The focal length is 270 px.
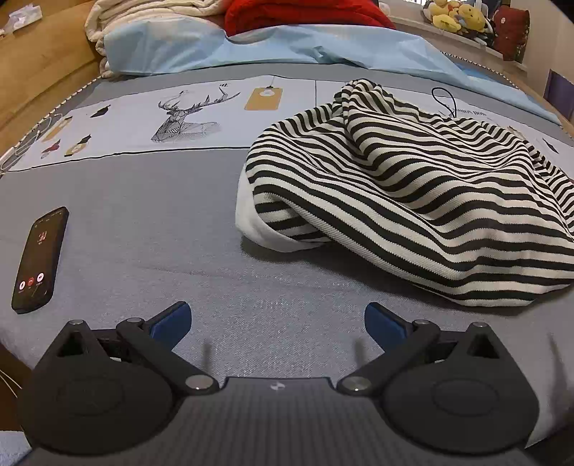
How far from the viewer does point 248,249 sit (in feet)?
0.79

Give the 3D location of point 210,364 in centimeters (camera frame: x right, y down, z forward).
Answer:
(-5.1, 9.2, 17.6)

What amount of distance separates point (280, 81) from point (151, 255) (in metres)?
0.48

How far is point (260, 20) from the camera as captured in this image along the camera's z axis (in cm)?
62.6

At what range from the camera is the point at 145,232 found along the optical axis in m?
0.26

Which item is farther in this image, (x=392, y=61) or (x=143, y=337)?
(x=392, y=61)

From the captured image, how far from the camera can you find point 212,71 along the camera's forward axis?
0.63m

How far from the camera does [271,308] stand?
205 mm

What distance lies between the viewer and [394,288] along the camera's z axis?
210 mm

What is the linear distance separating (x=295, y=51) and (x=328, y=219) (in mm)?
703

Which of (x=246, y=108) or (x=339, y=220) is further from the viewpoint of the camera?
(x=246, y=108)

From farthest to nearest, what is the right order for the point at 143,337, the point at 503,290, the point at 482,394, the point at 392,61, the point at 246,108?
the point at 392,61
the point at 246,108
the point at 503,290
the point at 143,337
the point at 482,394

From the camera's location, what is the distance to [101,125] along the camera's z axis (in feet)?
1.54

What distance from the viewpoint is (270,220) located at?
20.6 centimetres

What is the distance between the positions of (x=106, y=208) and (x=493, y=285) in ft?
1.42

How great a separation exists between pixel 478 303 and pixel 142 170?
0.43 m

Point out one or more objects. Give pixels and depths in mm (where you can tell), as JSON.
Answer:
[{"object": "black-and-white striped garment", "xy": [413, 201], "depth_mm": 211}, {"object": "black phone", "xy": [40, 260]}]

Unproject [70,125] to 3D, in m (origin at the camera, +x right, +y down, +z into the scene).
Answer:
(-0.577, -0.313, 0.515)
